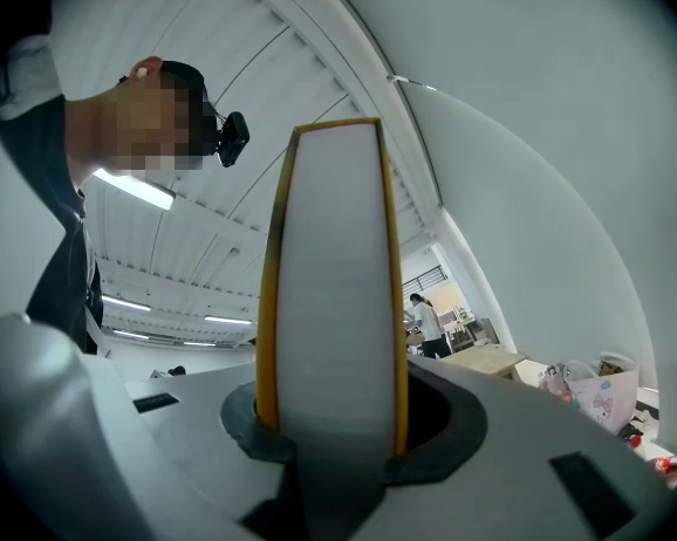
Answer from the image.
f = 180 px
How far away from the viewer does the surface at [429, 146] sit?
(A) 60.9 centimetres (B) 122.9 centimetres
B
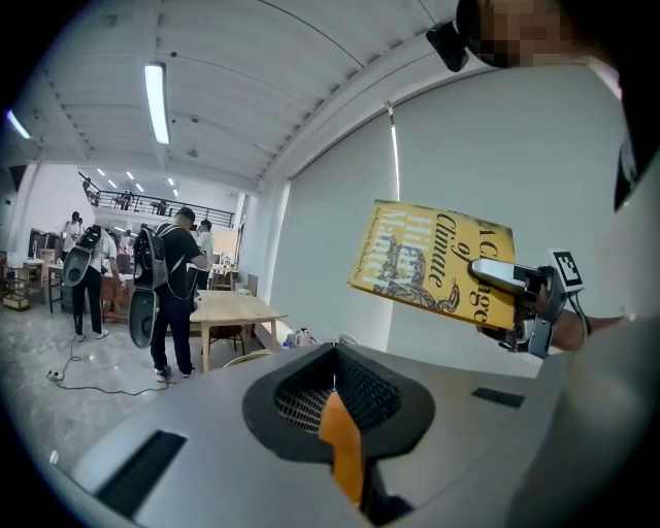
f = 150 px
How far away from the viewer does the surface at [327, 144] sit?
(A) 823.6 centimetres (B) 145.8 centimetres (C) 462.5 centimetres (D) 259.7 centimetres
B
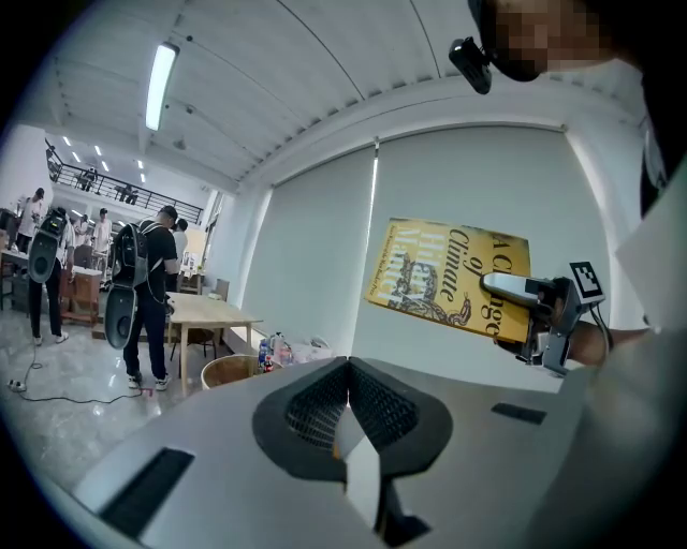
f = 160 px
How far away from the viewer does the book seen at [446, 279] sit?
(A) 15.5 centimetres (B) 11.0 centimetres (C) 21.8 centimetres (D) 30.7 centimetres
C
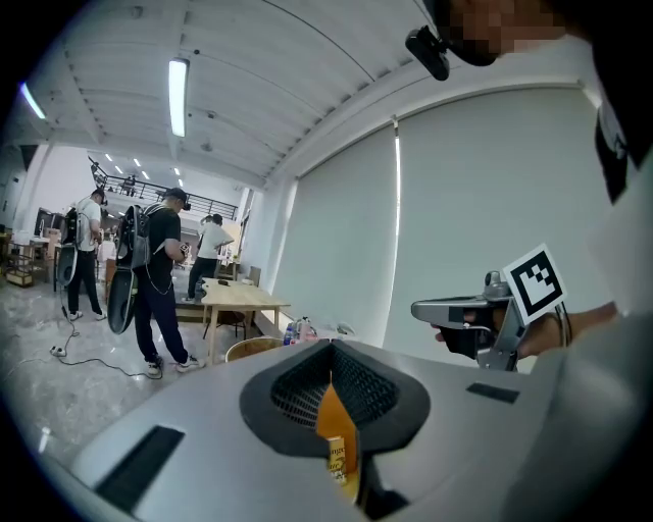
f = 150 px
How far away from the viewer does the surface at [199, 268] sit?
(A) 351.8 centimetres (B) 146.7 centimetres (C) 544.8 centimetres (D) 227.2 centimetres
D
